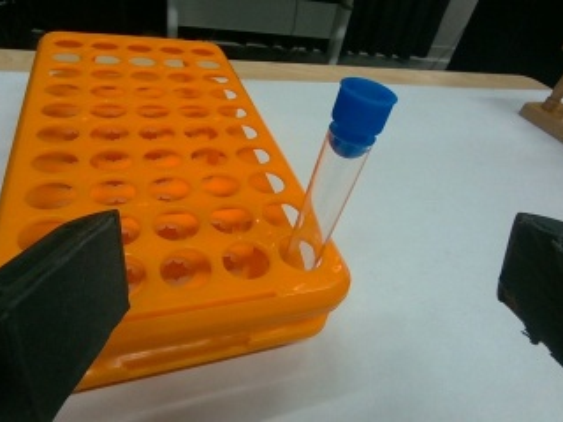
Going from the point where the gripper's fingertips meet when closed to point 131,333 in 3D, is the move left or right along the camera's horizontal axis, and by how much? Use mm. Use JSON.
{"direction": "left", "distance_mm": 56}

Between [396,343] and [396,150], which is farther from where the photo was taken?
[396,150]

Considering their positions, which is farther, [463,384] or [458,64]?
[458,64]

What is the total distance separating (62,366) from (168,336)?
0.209 ft

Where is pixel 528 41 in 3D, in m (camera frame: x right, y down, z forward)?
(0.808, -0.555, 1.250)

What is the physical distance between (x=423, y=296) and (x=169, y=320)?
14.6 centimetres

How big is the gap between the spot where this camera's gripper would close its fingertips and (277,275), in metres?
0.035

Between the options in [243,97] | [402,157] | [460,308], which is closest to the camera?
[460,308]

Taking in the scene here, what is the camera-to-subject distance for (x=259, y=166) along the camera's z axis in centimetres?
19.4

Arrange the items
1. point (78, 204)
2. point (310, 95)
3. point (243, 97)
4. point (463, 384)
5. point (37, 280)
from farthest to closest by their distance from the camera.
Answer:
point (310, 95), point (243, 97), point (463, 384), point (78, 204), point (37, 280)

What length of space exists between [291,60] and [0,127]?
2.028 meters

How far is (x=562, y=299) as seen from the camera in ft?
0.231

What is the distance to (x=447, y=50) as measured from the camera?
2673mm

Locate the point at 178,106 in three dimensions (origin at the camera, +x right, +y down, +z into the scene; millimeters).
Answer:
(-60, -61, 222)

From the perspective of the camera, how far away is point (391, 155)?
324mm

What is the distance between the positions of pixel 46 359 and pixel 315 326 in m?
0.118

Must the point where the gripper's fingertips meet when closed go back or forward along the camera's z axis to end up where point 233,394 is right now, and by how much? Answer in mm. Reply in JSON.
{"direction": "forward", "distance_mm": 40}

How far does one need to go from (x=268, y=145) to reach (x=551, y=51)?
138.4 centimetres

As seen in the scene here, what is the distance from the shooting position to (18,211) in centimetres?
14.1

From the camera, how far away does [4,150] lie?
0.776ft

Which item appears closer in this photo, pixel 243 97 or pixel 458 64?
pixel 243 97

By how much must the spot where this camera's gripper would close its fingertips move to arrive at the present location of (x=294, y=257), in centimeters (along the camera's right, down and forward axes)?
(-0.3, 1.0, 3.6)

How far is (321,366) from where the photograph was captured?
0.170 meters

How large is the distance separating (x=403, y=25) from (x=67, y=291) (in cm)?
271.0

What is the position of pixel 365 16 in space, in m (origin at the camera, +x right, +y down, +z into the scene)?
(0.491, -1.144, 2.245)

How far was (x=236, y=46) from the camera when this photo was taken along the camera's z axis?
2.112m

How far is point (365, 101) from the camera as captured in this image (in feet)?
0.339
